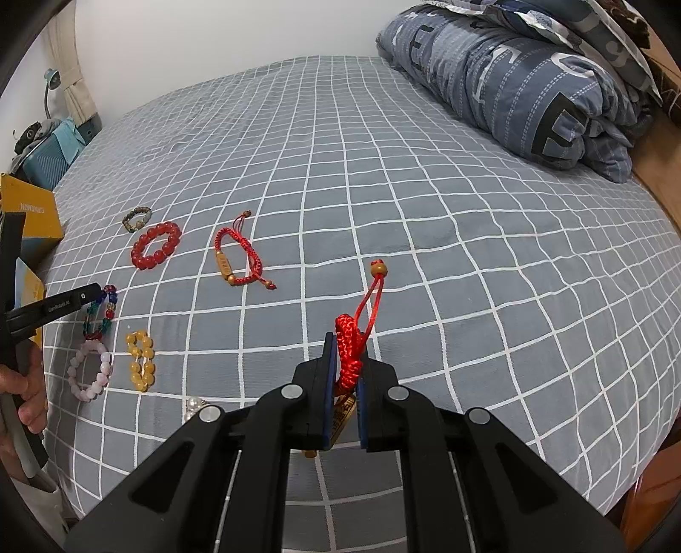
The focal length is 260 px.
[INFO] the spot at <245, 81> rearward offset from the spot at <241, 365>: 53.8 cm
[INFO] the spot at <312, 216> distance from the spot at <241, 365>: 15.8 cm
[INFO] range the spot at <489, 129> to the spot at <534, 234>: 33.6 cm
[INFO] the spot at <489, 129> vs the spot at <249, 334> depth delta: 23.5 cm
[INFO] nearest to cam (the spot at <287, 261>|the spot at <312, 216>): the spot at <287, 261>
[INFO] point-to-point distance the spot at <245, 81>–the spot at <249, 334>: 96.9 cm
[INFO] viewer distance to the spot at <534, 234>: 22.6 cm
